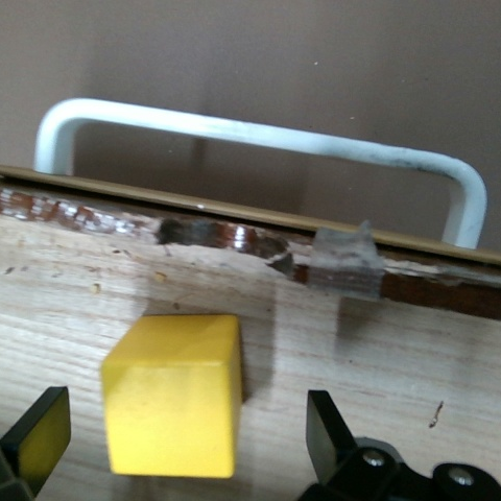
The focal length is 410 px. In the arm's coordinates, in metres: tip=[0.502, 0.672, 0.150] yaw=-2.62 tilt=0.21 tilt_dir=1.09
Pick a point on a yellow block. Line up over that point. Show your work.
Yellow block: pixel (170, 375)
Where the gripper would land: (192, 399)
Gap right in the image ~ -0.005 m
Gap up in the image ~ 0.018 m
Image right, in the arm's axes = (cos(yaw), sin(yaw)) = (cos(-2.62), sin(-2.62)) = (-0.867, -0.498)
Image up, in the arm's axes = (-sin(yaw), cos(yaw)) = (0.498, -0.867)
Move = gap right * image right + gap up * image up = -0.005 * (-0.867, -0.498) + 0.018 * (0.498, -0.867) = (0.013, -0.013) m
Goal = tip + move = (0.502, 0.672) + (0.013, -0.013) = (0.515, 0.659) m
Distance to move = sqrt(0.013**2 + (-0.013)**2) = 0.018 m
Lined up to begin with (within 0.02 m)? 0.018 < 0.02, so yes
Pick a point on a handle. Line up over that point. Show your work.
Handle: pixel (60, 125)
Where the gripper would land: (192, 399)
Gap right in the image ~ -0.050 m
Gap up in the image ~ 0.107 m
Image right, in the arm's axes = (cos(yaw), sin(yaw)) = (cos(-2.62), sin(-2.62)) = (-0.867, -0.498)
Image up, in the arm's axes = (-sin(yaw), cos(yaw)) = (0.498, -0.867)
Move = gap right * image right + gap up * image up = -0.050 * (-0.867, -0.498) + 0.107 * (0.498, -0.867) = (0.097, -0.068) m
Goal = tip + move = (0.502, 0.672) + (0.097, -0.068) = (0.599, 0.604) m
Distance to move = sqrt(0.097**2 + (-0.068)**2) = 0.118 m
Lined up to begin with (within 0.02 m)? 0.118 >= 0.02, so no
